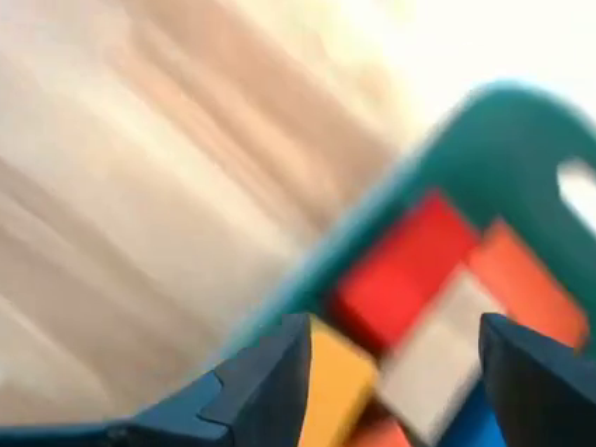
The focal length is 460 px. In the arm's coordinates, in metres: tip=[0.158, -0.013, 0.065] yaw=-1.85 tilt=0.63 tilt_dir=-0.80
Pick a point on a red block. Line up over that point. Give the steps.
Red block: at (391, 285)
Where the gripper would land: (339, 332)
Offset right in the picture ~ 0.021 m
Offset up in the picture ~ 0.017 m
Picture right, in the arm's axes = (cos(yaw), sin(yaw)) = (cos(-1.85), sin(-1.85)) = (-0.276, -0.961)
Picture up, in the arm's axes = (-sin(yaw), cos(yaw)) = (0.961, -0.276)
Move = offset right * picture right + offset up * picture up = 0.021 * (-0.276, -0.961) + 0.017 * (0.961, -0.276) = (0.011, -0.025) m
Goal = tip + move = (0.158, -0.013) + (0.011, -0.025) = (0.169, -0.038) m
Length of the move = sqrt(0.011**2 + (-0.025)**2) = 0.027 m
Lined up to begin with (within 0.02 m)? 0.027 >= 0.02, so no
